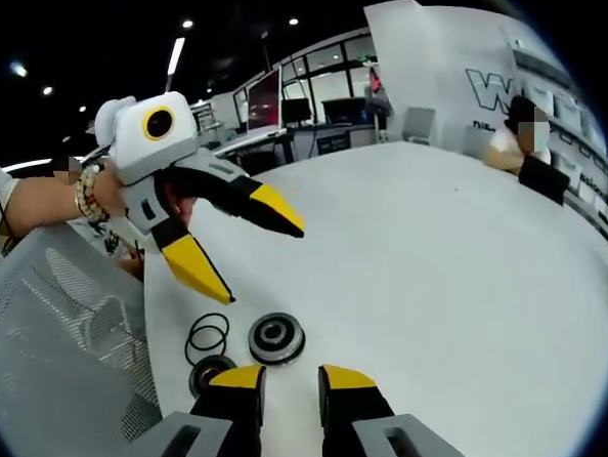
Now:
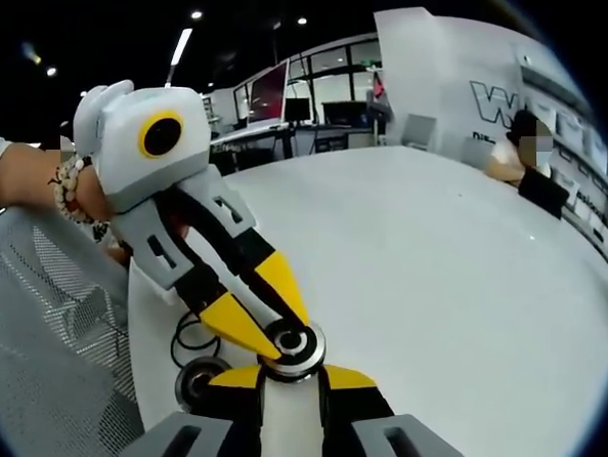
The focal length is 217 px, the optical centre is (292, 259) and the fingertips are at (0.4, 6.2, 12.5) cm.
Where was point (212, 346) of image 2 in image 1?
[219, 347]
